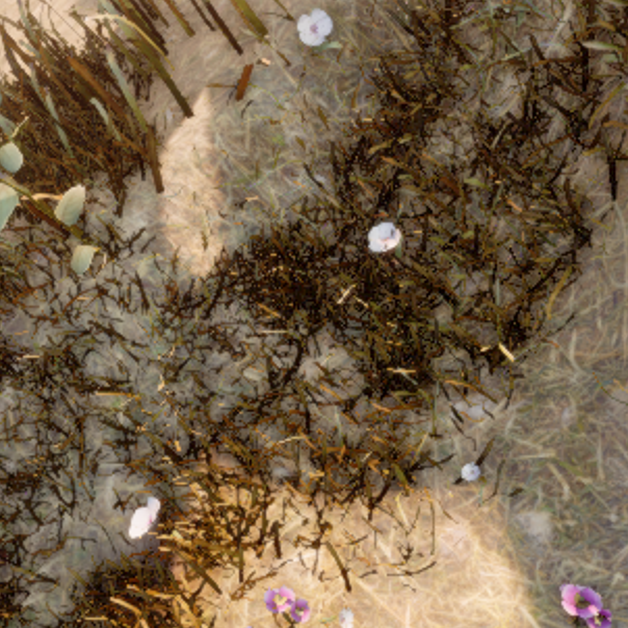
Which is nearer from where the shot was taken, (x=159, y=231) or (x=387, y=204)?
(x=387, y=204)

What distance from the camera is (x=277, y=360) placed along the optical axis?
5.24m

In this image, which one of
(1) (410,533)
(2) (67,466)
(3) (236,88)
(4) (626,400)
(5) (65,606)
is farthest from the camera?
(3) (236,88)

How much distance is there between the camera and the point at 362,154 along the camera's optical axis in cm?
541

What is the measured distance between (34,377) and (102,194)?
1.70 meters

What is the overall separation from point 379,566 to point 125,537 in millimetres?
2184

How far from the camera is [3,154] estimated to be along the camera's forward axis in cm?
396

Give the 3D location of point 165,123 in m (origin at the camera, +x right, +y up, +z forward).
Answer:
(-1.38, 1.68, 6.17)

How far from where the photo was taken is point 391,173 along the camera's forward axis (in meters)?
5.69

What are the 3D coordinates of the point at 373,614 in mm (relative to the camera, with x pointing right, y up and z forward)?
(346, -1797, 3832)

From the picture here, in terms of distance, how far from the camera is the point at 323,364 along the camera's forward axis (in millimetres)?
5111

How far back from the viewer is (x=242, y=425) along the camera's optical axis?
16.6 ft

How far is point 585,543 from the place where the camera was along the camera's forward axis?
11.8 ft

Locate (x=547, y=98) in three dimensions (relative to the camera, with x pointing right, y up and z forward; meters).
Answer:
(1.32, 1.21, 4.36)

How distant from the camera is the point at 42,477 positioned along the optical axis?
217 inches

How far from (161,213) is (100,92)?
4.80 feet

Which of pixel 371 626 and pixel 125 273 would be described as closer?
pixel 371 626

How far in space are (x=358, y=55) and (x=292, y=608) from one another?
14.8 feet

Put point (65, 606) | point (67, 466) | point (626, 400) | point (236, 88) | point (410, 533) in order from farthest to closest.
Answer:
1. point (236, 88)
2. point (67, 466)
3. point (65, 606)
4. point (410, 533)
5. point (626, 400)

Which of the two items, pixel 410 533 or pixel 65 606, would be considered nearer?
pixel 410 533

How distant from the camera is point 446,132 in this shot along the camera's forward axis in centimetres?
504

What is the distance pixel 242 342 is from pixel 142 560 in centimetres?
190

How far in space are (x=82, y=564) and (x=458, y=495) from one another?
3092 mm
